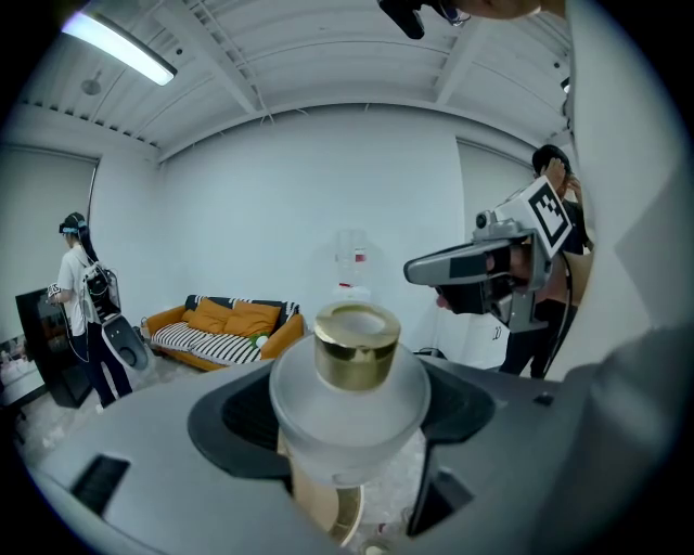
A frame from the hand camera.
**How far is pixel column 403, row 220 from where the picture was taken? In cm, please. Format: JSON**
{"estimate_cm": 150.9}

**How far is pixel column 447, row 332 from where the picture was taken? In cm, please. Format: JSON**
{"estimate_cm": 142.5}

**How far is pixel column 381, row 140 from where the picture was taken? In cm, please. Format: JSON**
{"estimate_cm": 138.9}

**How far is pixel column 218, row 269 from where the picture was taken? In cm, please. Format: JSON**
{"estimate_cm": 171.1}

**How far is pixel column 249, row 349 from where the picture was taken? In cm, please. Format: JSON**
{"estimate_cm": 122.1}

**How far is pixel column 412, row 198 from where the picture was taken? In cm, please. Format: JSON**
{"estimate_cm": 146.9}

